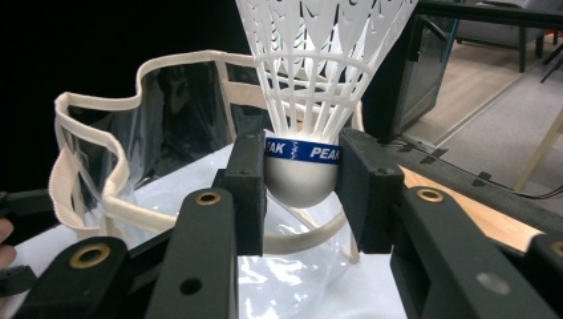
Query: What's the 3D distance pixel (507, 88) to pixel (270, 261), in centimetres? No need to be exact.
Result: It's about 277 centimetres.
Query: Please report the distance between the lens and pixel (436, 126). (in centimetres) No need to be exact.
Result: Maybe 188 centimetres.
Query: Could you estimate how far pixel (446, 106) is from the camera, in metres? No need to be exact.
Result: The depth is 2.09 metres.
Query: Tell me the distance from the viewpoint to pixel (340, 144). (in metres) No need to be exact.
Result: 0.11 metres or so.
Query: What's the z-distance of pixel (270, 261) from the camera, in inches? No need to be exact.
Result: 13 inches or so.
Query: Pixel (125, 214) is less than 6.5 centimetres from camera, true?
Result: no
